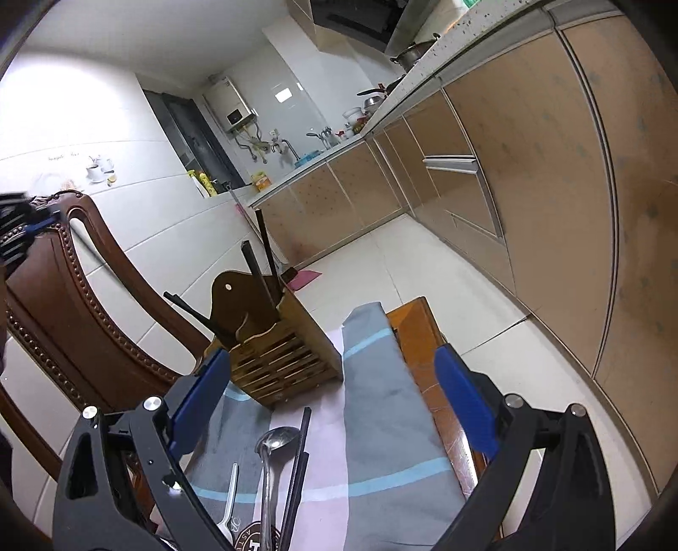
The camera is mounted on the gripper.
From the viewpoint of this photo, point x=299, y=182 is two thousand one hundred four millimetres away.
Measured in 3D, the distance from point x=425, y=253 to point x=465, y=293 is five hundred five millimetres.
Of point x=425, y=253 and point x=196, y=73, the camera is farther from point x=196, y=73.
The distance between the lens and point x=409, y=62 is eight hundred eighty-seven millimetres.
From the camera's viewpoint, the farther of point x=405, y=364 and point x=465, y=293 is point x=465, y=293.
